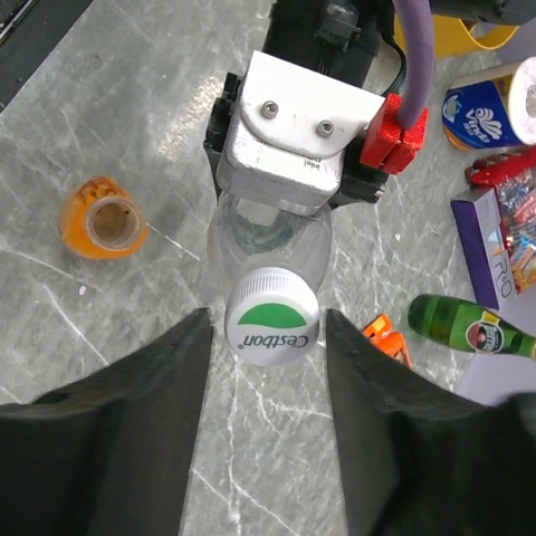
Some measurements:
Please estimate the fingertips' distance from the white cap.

0.006 metres

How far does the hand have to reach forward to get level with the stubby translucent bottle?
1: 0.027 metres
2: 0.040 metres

2: 0.040 metres

